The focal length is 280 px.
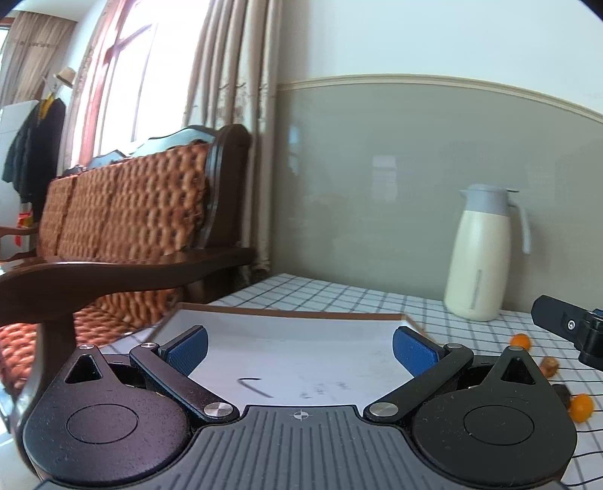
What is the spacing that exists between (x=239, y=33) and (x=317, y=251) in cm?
75.0

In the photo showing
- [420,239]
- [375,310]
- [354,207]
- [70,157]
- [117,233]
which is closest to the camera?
[375,310]

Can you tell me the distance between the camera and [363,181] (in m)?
0.676

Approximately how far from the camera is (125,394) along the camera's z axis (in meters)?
0.058

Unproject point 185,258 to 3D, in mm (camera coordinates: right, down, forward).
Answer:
(-237, -5, 542)

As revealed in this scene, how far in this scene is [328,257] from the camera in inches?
29.20

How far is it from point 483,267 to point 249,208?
59.4cm

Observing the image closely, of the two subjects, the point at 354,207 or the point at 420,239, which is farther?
the point at 354,207

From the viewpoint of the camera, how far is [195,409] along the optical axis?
0.196ft

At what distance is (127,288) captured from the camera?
1.277 feet

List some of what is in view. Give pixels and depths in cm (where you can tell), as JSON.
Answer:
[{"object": "bench", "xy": [154, 207], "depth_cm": 70.0}, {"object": "cream jug", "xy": [481, 256], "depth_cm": 46.0}, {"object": "small orange fruit", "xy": [521, 341]}, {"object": "brownish fruit", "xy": [549, 366]}, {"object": "woven wooden settee", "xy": [124, 211], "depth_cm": 76.7}, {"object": "flat white tray", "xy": [294, 362], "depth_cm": 33.2}]

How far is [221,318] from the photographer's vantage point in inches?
14.89

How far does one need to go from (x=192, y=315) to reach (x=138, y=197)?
0.570 metres

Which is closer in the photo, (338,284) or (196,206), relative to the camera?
(196,206)

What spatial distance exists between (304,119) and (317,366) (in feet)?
2.130

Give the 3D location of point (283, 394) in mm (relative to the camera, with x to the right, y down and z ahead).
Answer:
(-18, 138, 269)

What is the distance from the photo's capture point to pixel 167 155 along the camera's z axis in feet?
2.342

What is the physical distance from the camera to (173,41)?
1008 millimetres
